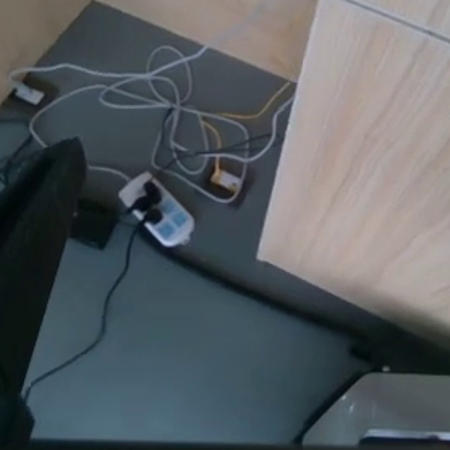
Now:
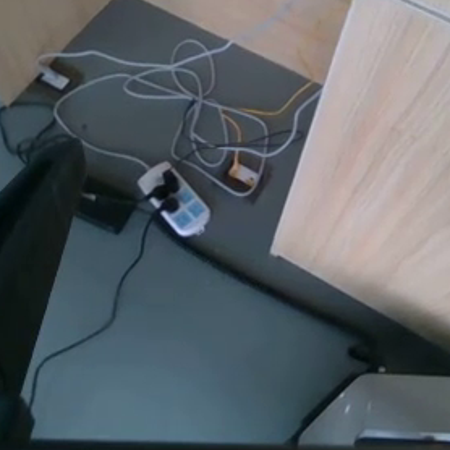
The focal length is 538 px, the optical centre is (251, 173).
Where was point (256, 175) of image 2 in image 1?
[239, 180]
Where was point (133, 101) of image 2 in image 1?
[110, 112]
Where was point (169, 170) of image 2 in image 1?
[150, 181]
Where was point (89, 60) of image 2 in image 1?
[63, 73]
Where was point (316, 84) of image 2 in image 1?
[293, 86]
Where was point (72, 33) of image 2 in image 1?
[43, 46]
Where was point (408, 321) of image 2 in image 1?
[399, 319]
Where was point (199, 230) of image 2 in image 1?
[184, 240]
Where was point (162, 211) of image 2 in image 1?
[146, 222]
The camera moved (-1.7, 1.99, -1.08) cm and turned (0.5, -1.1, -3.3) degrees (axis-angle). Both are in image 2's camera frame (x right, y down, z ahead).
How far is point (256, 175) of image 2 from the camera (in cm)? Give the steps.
Same point in image 1: (239, 180)
Lens distortion: small
Corrected for the turn = (239, 180) rotated by (-0.5, 1.1, 3.3) degrees = (249, 184)
Parallax in y = 184 - 175 = 9 px, too small to triangulate
Depth ≈ 116.2 cm
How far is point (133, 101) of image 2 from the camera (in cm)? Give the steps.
Same point in image 1: (110, 112)
Lens distortion: small
Corrected for the turn = (110, 112) rotated by (-0.5, 1.1, 3.3) degrees = (125, 109)
Parallax in x = 125 - 133 = -8 px, too small to triangulate
Depth ≈ 121.1 cm
